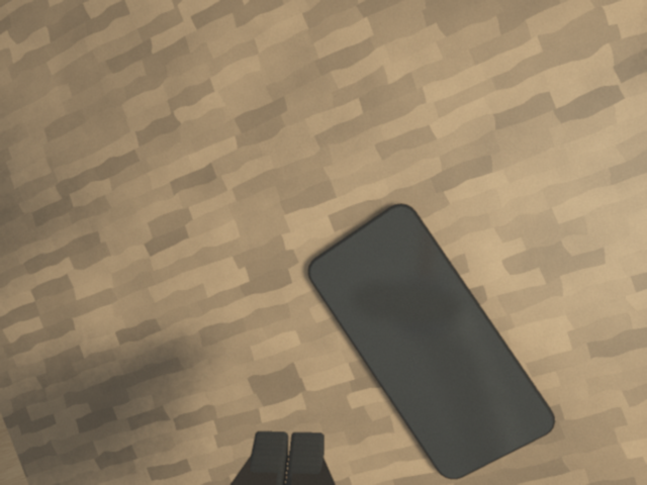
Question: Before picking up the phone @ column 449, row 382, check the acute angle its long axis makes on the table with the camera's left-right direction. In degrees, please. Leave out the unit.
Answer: 55

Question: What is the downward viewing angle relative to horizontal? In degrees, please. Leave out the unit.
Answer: 77

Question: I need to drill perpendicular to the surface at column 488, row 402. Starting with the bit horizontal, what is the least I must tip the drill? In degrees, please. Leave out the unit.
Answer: 90

